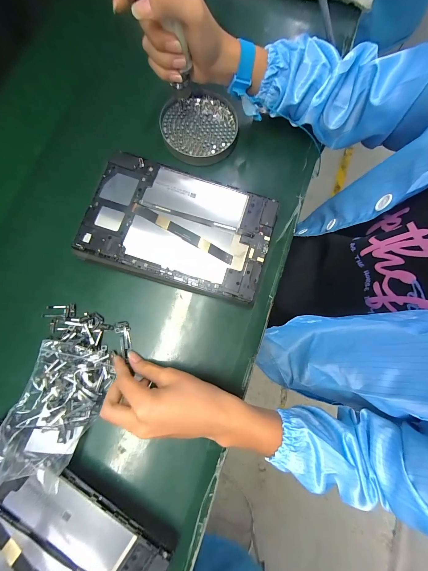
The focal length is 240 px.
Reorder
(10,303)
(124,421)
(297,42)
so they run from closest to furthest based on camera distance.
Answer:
(124,421) < (297,42) < (10,303)

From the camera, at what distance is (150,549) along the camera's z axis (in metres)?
0.265

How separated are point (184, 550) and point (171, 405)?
188mm

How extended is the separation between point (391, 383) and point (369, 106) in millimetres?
324

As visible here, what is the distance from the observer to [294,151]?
383 mm

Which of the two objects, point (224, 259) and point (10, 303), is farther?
point (10, 303)

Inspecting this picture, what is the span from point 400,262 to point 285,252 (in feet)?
0.494

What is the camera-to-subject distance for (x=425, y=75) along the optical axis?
0.244 metres

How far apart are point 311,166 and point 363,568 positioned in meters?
1.609

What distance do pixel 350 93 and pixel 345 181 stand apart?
3.592 feet

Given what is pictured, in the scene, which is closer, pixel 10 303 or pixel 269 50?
pixel 269 50

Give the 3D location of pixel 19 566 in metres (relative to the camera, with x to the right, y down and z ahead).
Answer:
(-0.194, 0.282, 0.260)

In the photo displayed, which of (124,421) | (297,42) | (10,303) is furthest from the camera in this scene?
(10,303)

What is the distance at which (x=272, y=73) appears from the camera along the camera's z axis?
29.6cm

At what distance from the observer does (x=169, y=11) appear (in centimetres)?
22.0

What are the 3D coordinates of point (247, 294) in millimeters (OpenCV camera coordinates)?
(44, 11, 310)

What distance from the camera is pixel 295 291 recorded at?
40.5 centimetres

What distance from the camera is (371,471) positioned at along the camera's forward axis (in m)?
0.261

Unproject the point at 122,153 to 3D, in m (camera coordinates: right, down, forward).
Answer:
(-0.123, -0.181, 0.335)

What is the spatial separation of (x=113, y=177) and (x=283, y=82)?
0.840 feet

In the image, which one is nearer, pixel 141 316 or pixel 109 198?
pixel 109 198

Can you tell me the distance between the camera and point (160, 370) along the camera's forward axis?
0.942ft

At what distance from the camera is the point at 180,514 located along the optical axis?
297mm
